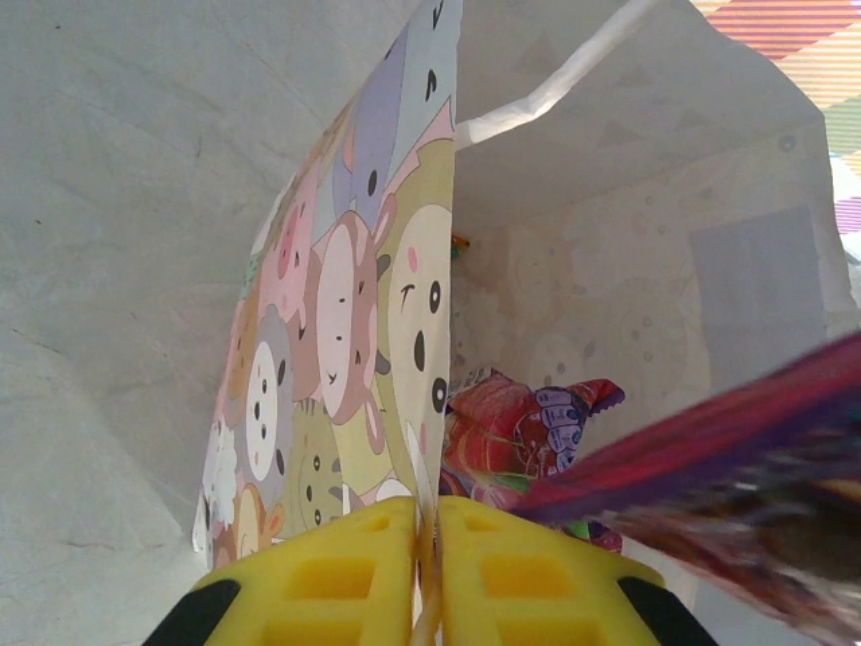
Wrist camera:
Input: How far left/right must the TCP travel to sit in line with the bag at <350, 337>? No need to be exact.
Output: 17 mm left
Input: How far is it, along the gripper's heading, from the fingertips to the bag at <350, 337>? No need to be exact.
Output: 38 mm
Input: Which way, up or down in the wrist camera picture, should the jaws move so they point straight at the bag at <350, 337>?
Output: Up
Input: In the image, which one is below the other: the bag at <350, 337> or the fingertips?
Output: The fingertips
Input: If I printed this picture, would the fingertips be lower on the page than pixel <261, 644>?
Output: No
